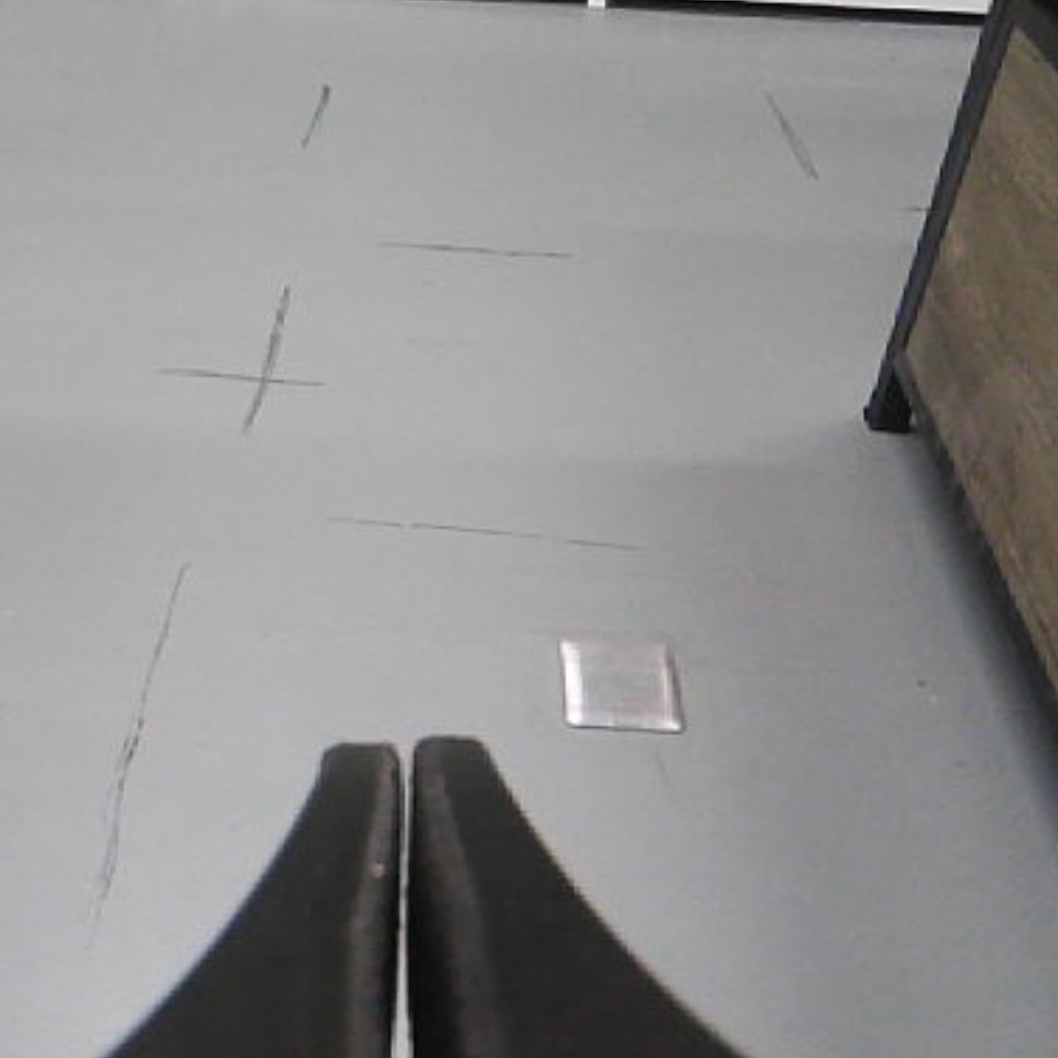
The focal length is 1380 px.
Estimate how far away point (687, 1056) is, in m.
0.071
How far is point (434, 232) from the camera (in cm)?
223.3
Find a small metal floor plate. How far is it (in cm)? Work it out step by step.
Position in the image: (620, 682)
Edge pixels: (564, 685), (676, 685)
Apparent span = 676 − 564 = 112 px
Physical span ≈ 11.6 cm
Distance from the camera = focal length × physical span ÷ apparent span = 1380 × 11.6 ÷ 112 = 142.9 cm
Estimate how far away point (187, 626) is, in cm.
147.2
